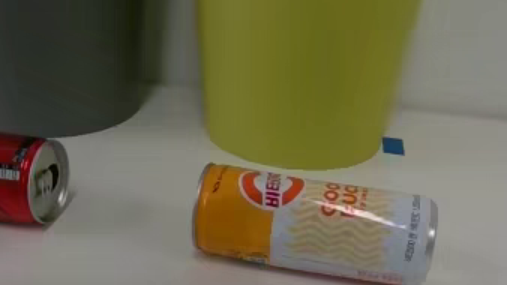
the can at (386, 237) tip-to-tip length (millimetres) = 131
the can at (386, 237) width (real) (millimetres) = 50
the can at (386, 237) camera depth (millimetres) = 314
